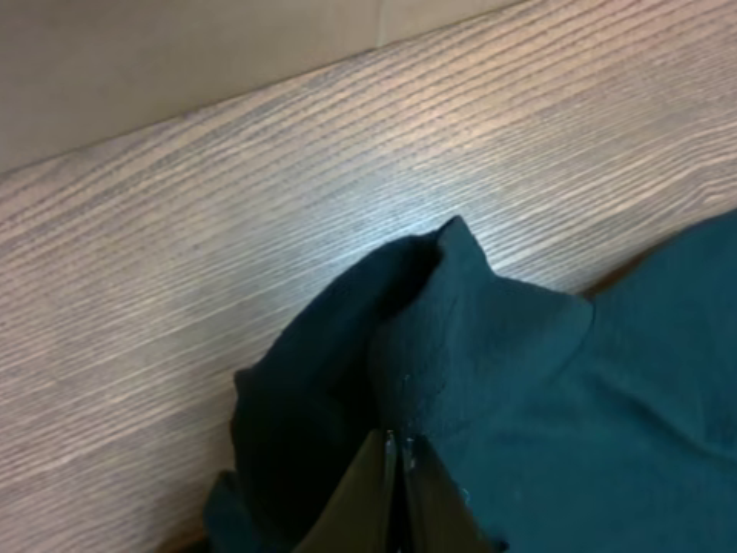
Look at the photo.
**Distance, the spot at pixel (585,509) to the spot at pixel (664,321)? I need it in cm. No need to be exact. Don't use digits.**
twelve centimetres

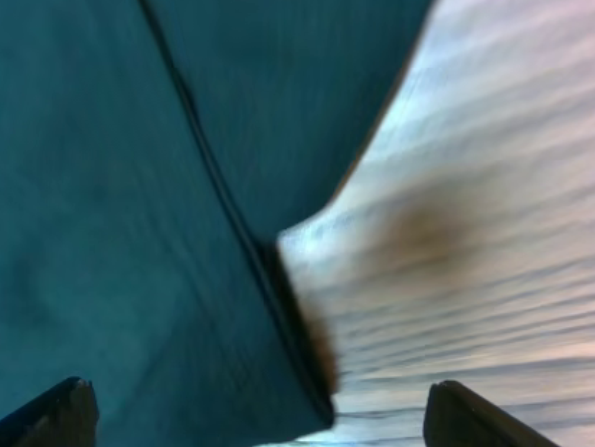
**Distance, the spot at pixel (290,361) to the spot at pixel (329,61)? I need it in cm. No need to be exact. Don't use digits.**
eight centimetres

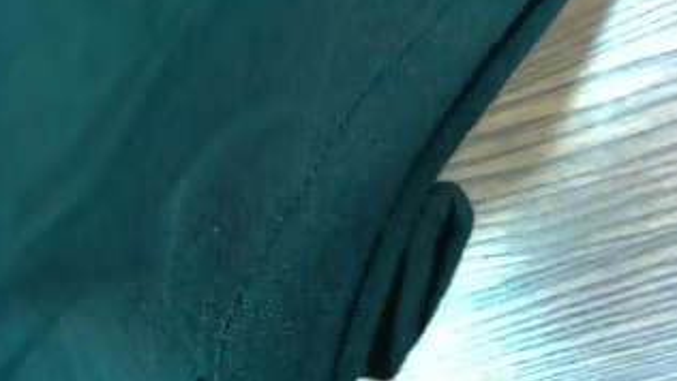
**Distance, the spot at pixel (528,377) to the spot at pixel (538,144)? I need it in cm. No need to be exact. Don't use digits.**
ten centimetres

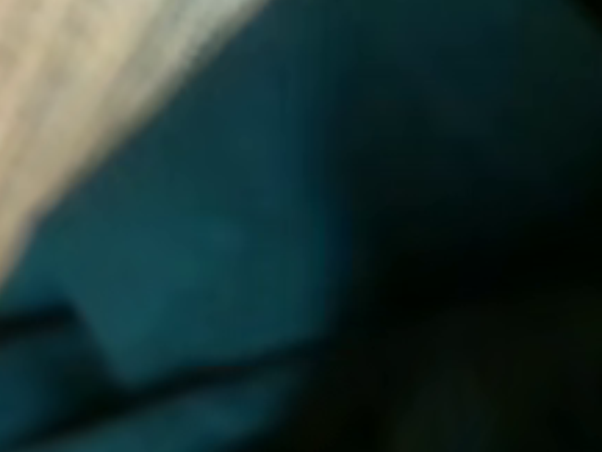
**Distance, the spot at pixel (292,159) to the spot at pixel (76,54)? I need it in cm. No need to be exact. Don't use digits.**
three centimetres

